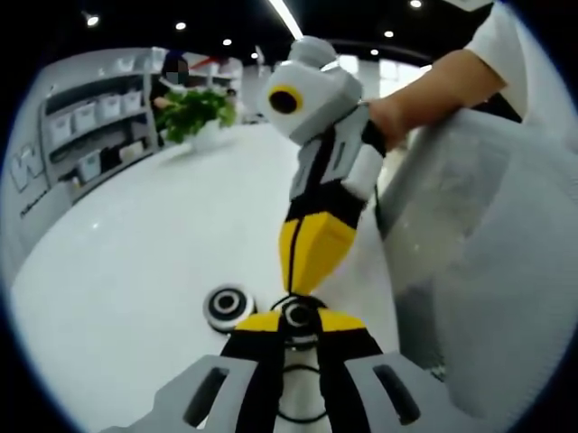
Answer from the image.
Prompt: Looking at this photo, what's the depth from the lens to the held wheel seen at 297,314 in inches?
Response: about 4.9 in

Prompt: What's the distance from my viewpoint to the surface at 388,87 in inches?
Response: about 142.0 in

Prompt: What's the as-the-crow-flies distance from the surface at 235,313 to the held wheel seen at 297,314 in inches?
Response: about 1.8 in

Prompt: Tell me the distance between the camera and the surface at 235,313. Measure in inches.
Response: about 4.9 in

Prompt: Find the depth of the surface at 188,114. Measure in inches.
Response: about 22.5 in

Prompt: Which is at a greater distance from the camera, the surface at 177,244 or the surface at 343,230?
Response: the surface at 177,244

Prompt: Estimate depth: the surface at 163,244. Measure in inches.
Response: about 8.7 in

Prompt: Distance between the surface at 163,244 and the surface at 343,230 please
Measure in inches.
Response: about 9.5 in

